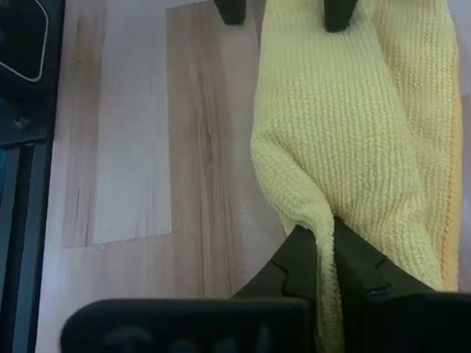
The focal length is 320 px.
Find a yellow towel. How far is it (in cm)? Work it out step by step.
Location: (356, 140)
Edges: (257, 176), (459, 176)
Apparent size = 459 − 257 = 202 px
Physical size ≈ 7.0 cm
Depth = focal length × physical size ÷ apparent size = 320 × 7.0 ÷ 202 = 11.1 cm
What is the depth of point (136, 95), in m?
0.143
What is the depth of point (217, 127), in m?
0.135
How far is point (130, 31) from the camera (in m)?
0.153
